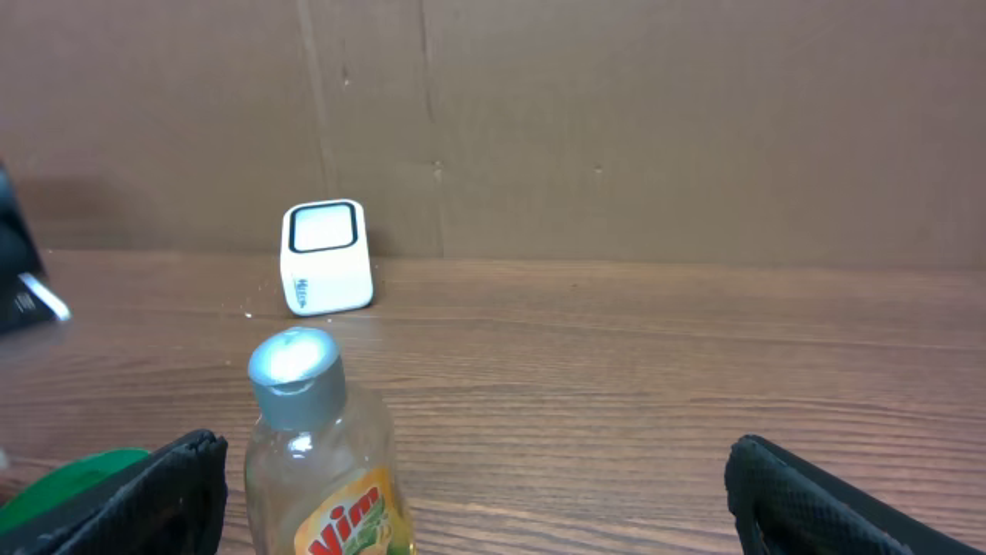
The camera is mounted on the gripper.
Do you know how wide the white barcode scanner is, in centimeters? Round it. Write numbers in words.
nine centimetres

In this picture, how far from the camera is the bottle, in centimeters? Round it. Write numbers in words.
eighteen centimetres

